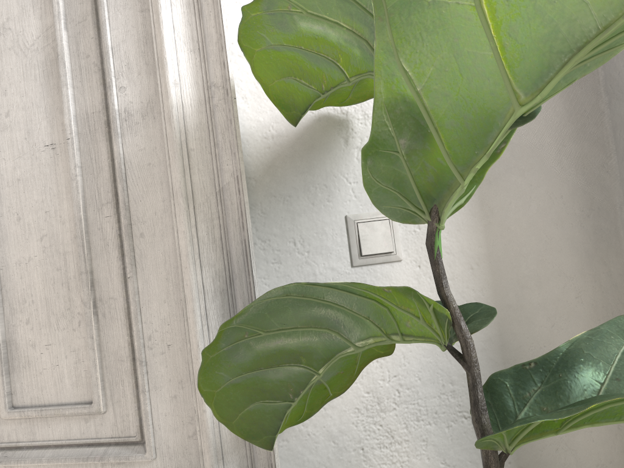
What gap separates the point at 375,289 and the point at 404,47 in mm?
219

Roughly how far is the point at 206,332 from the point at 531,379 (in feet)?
1.52

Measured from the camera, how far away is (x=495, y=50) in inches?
13.8

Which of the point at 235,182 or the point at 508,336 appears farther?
the point at 508,336

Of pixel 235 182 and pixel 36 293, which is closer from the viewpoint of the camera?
pixel 235 182

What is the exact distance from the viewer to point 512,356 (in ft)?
2.81

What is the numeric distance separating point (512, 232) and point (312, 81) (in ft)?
1.35

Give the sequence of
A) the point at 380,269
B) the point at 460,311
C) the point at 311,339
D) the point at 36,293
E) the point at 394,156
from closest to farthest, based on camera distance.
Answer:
the point at 394,156 → the point at 460,311 → the point at 311,339 → the point at 380,269 → the point at 36,293

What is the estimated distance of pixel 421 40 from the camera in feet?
1.28

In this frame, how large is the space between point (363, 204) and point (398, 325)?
351mm

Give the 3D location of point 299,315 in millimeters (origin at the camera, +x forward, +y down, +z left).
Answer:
(591, 85, 14)

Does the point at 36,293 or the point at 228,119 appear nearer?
the point at 228,119

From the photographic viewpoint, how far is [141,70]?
0.83 meters

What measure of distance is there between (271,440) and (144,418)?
250mm

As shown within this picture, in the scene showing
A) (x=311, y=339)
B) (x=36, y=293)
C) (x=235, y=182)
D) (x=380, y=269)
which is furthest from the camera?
(x=36, y=293)

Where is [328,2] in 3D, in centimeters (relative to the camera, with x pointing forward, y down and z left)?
(57, -25, -2)

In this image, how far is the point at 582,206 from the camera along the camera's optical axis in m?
0.89

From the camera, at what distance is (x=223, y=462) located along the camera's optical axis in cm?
78

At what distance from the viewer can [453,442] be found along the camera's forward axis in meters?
0.83

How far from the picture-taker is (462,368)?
0.84 m

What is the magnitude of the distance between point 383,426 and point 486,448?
406 mm

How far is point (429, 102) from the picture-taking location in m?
0.42

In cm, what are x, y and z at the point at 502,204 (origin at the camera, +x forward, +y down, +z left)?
(87, -6, -31)
